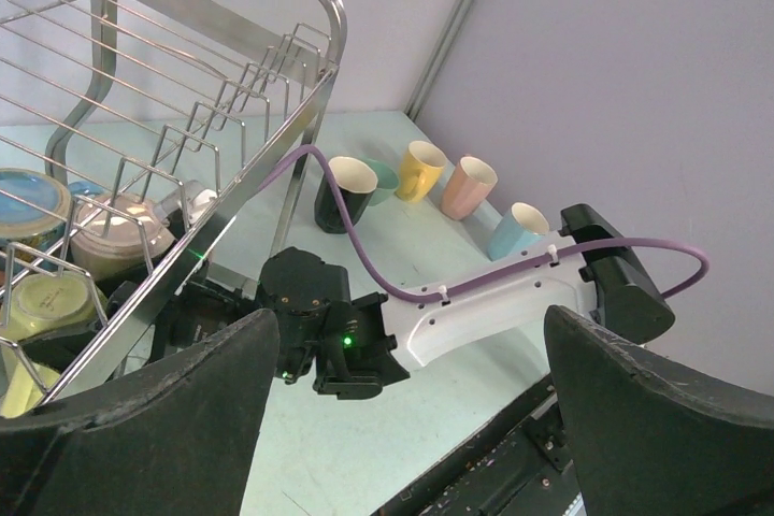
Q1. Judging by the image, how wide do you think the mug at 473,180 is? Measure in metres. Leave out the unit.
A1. 0.075

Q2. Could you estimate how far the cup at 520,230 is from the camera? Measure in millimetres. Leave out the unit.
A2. 836

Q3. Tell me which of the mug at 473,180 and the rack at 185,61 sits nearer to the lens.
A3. rack

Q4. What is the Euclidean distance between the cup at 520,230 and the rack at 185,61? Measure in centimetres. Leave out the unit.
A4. 62.9

